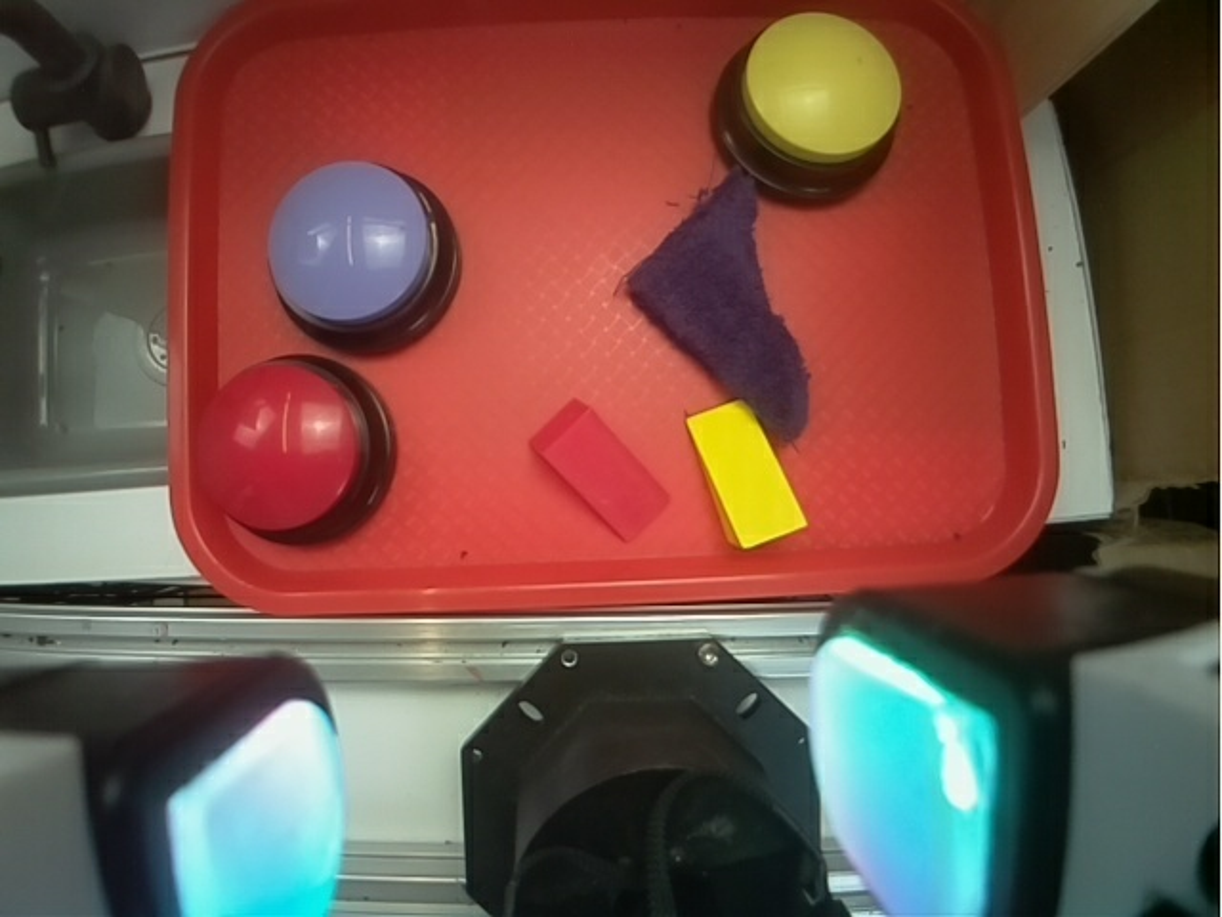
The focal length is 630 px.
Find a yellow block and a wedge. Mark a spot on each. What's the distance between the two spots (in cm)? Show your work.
Yellow block: at (743, 474), depth ≈ 28.0 cm
Wedge: at (600, 470), depth ≈ 27.8 cm
Gap across the image ≈ 6.4 cm
Depth gap = 28.0 − 27.8 = 0.2 cm
Total distance = √(gap across the image² + depth gap²) = √(6.4² + 0.2²) = 6.4 cm
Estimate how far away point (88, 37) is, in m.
0.269
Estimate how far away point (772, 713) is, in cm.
27.1
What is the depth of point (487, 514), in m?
0.292
